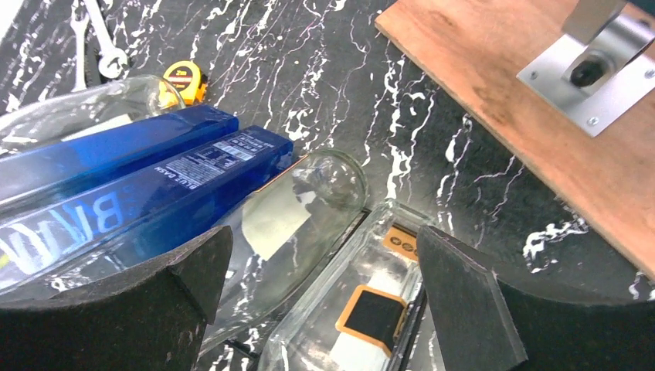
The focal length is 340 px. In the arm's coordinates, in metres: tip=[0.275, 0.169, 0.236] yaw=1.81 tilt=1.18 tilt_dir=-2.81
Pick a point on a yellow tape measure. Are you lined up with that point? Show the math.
Yellow tape measure: pixel (184, 76)
Going straight down, the gripper lands at: (356, 255)
Error right in the image ≈ -0.233 m
Error up in the image ≈ 0.249 m
Image right, in the arm's axes = (cos(yaw), sin(yaw)) = (cos(1.81), sin(1.81)) = (-0.237, 0.972)
Image up, in the arm's axes = (-sin(yaw), cos(yaw)) = (-0.972, -0.237)
Move = error right × image right + error up × image up = -0.233 × (-0.237, 0.972) + 0.249 × (-0.972, -0.237) = (-0.187, -0.285) m
New position = tip + move = (0.275, 0.169) + (-0.187, -0.285) = (0.088, -0.116) m
Distance to move = √((-0.187)² + (-0.285)²) = 0.341 m
Lined up (within 0.02 m)? 0.341 ≥ 0.02, so no
